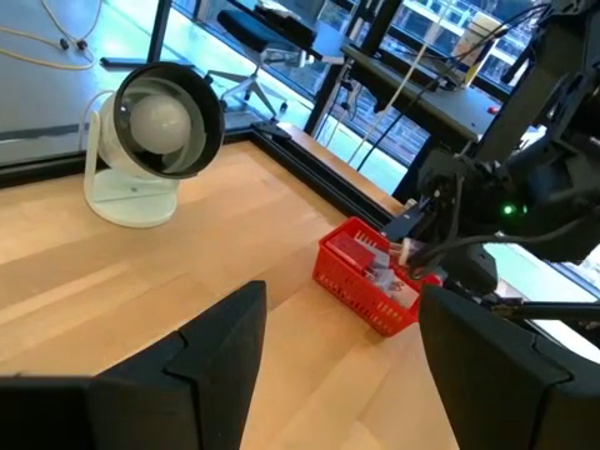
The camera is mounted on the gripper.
Depth to point (333, 254), please. Measure in cm. Reply in plain English.
Answer:
Depth: 49.8 cm.
Say how far point (26, 261) is from point (586, 249). Measure in cm. Reply in plain English.
Answer:
Estimated: 49.7 cm.
Now determine: point (26, 261) or point (586, 249), which is farther from the camera? Reply in plain English.
Answer:
The farther one is point (26, 261).
point (71, 253) vs point (236, 61), which is further away
Reply in plain English.
Answer:
Point (236, 61), by depth.
Is point (298, 114) farther from the camera than point (314, 309)? Answer yes or no.
Answer:
yes
how far apart point (333, 254) and point (314, 309)
Measure in cm. Reply in plain English.
Answer:
Roughly 7.1 cm in a straight line.
